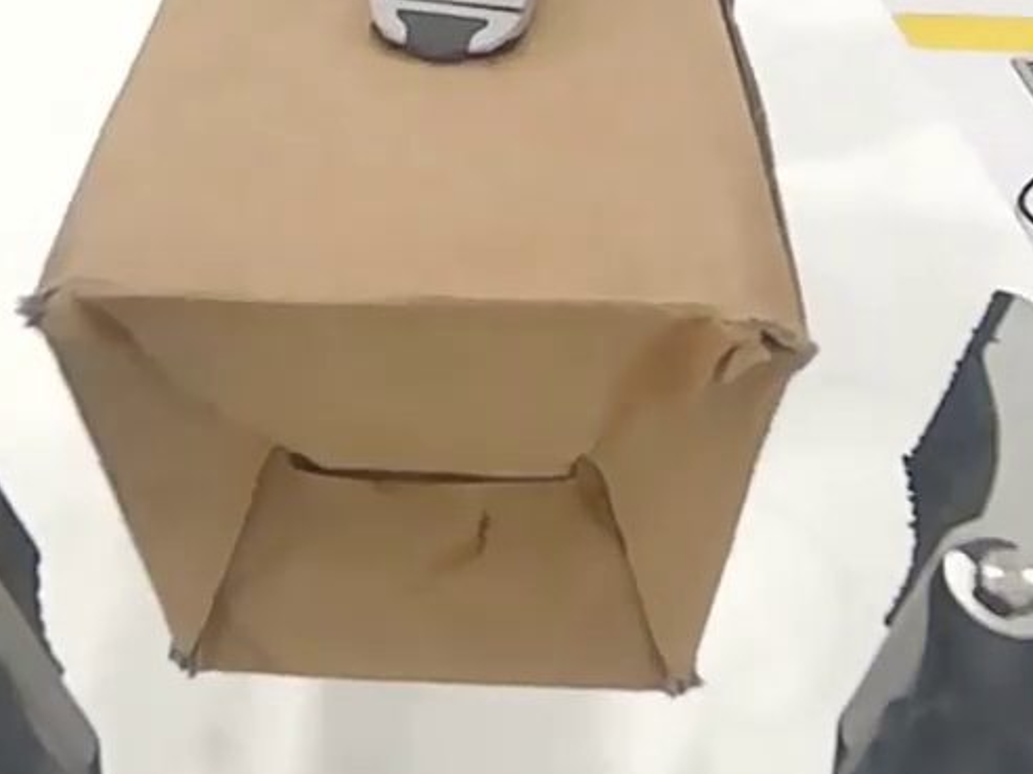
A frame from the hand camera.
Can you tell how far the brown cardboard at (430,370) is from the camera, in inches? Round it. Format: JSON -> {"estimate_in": 4}
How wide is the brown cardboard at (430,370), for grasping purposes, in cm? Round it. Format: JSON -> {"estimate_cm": 8}
